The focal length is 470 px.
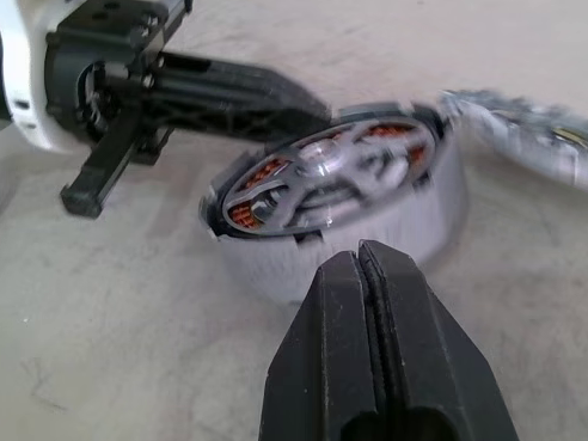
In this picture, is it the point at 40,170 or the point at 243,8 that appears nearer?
the point at 40,170

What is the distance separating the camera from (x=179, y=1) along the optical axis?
207mm

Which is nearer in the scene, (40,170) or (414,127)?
(414,127)

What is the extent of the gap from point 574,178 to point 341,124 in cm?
8.7

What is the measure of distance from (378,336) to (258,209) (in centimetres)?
10.3

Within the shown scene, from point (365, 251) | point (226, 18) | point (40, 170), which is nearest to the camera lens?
point (365, 251)

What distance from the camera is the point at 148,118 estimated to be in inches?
7.50

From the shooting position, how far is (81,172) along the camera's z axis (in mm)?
164

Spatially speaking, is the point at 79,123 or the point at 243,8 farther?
the point at 243,8

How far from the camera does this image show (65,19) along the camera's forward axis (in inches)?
6.76

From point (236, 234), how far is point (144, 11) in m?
0.100

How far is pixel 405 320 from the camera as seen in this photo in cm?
6.8

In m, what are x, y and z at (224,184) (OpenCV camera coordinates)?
(-0.026, -0.013, 0.177)

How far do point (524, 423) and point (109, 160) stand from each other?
15.7 cm

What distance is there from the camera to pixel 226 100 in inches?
7.16

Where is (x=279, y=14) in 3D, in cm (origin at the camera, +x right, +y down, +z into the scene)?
(-1.0, -14.6, 33.5)

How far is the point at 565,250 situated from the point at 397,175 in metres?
0.064

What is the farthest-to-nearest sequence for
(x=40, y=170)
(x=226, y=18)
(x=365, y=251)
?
(x=226, y=18) > (x=40, y=170) > (x=365, y=251)

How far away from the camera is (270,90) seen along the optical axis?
186mm

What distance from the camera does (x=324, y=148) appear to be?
17.7 cm

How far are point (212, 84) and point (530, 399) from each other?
0.154m

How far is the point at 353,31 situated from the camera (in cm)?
29.6

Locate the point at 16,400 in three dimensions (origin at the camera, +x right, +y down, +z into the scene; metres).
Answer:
(-0.095, 0.062, 0.164)
